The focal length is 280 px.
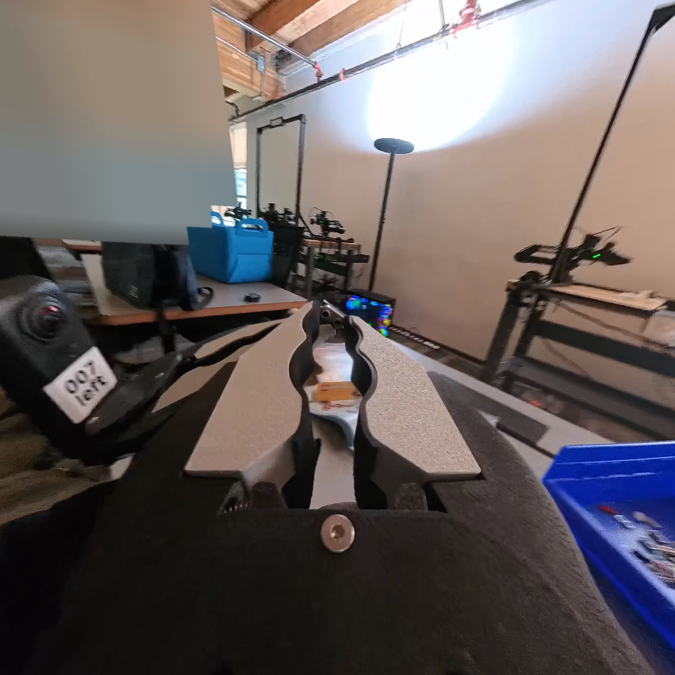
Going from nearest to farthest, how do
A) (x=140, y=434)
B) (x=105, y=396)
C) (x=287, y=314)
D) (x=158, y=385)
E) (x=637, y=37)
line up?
(x=140, y=434)
(x=158, y=385)
(x=105, y=396)
(x=287, y=314)
(x=637, y=37)

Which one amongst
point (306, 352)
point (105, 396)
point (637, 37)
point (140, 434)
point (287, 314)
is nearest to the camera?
point (306, 352)

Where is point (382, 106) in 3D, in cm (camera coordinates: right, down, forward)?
(49.2, -253.0, 311.6)

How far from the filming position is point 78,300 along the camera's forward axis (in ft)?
9.689

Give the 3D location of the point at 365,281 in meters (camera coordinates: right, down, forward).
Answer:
(0.353, -0.705, 3.548)

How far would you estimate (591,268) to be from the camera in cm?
205.4

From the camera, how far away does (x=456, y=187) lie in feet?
8.883

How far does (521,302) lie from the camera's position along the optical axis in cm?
153.0

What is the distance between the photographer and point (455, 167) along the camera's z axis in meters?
2.676

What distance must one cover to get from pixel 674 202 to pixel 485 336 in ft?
4.735

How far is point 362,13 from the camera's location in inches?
116.38

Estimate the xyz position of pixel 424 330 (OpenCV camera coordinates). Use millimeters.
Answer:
(982, -80, 3212)

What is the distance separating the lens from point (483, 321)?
8.938 ft

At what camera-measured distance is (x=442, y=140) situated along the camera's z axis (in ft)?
8.915

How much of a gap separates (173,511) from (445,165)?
11.021 feet

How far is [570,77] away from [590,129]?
1.332 feet

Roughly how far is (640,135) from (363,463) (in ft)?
9.488

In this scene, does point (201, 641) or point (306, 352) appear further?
point (306, 352)

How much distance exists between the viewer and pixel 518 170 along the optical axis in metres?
2.320

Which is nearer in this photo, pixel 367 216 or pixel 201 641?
pixel 201 641

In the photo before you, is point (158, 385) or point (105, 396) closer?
point (158, 385)

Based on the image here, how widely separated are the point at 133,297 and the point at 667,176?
2940mm
